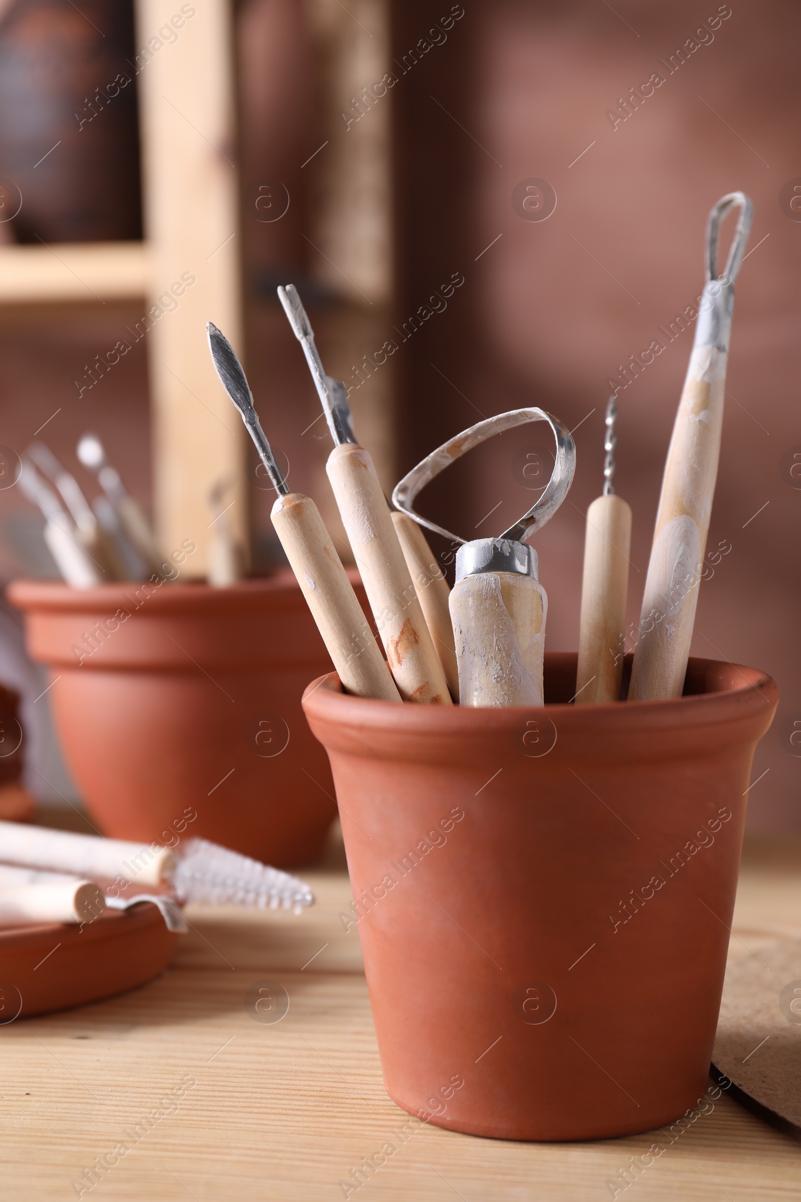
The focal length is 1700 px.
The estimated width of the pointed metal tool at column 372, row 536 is 1 centimetre.
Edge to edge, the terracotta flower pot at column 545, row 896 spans 11 centimetres.
